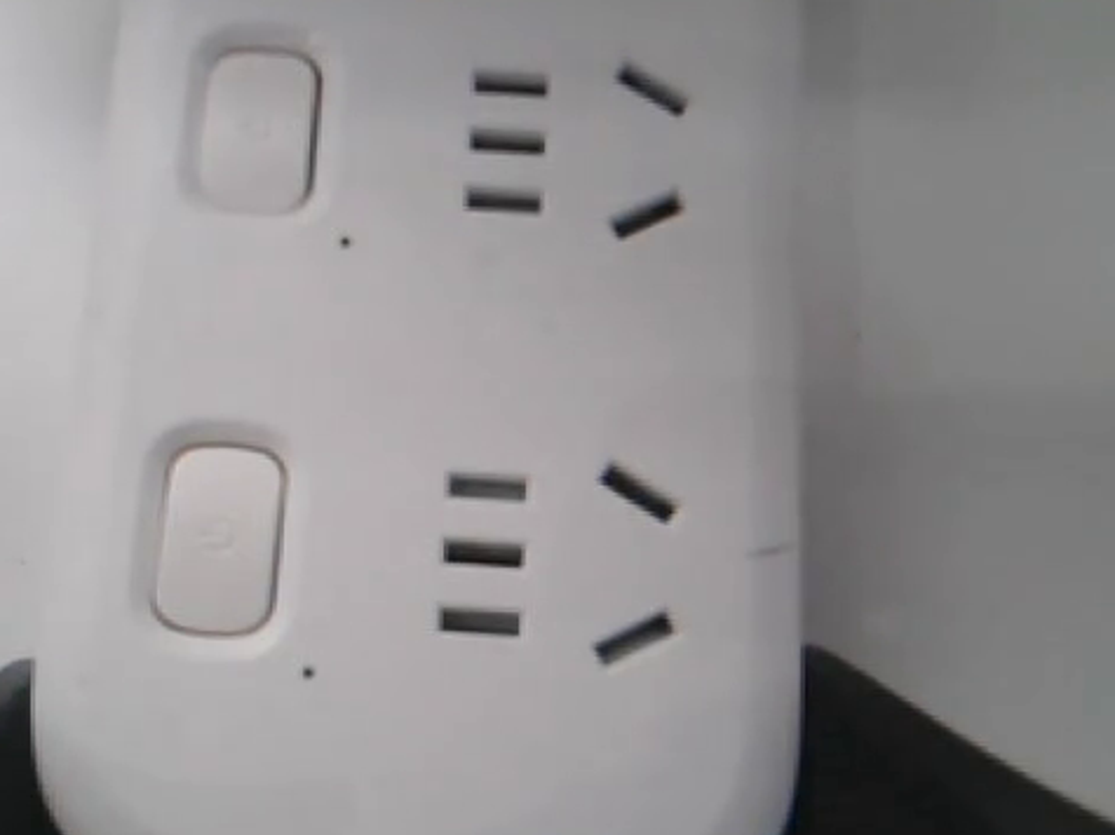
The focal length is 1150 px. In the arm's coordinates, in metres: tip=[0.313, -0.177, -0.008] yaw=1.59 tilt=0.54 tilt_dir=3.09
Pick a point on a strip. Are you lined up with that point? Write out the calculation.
Strip: at (430, 765)
Where the gripper would land: (417, 783)
Error right in the image ~ -0.001 m
Error up in the image ~ 0.003 m
Image right, in the arm's axes = (cos(yaw), sin(yaw)) = (cos(1.59), sin(1.59)) = (-0.019, 1.000)
Image up, in the arm's axes = (-sin(yaw), cos(yaw)) = (-1.000, -0.019)
Move = error right * image right + error up * image up = -0.001 * (-0.019, 1.000) + 0.003 * (-1.000, -0.019) = (-0.003, -0.001) m
Goal = tip + move = (0.313, -0.177) + (-0.003, -0.001) = (0.310, -0.178) m
Length of the move = sqrt((-0.003)**2 + (-0.001)**2) = 0.003 m
Lined up (within 0.02 m)? 0.003 < 0.02, so yes
